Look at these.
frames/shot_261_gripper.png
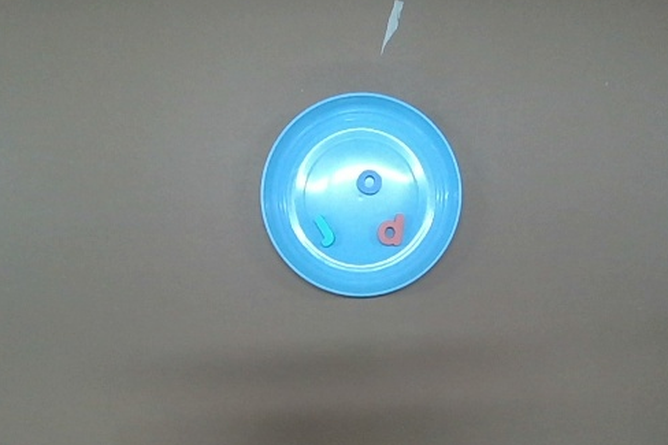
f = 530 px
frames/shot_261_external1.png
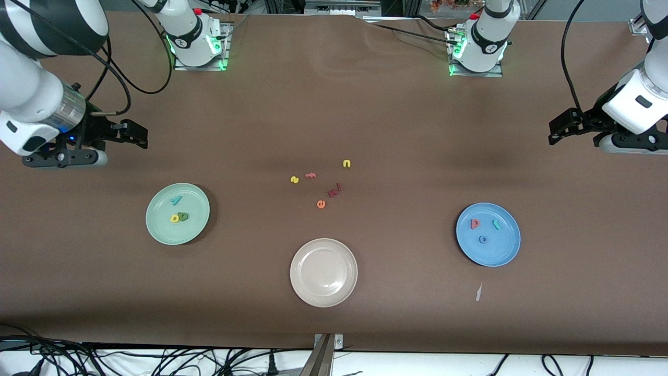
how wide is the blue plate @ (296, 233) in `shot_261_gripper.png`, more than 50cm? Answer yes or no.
no
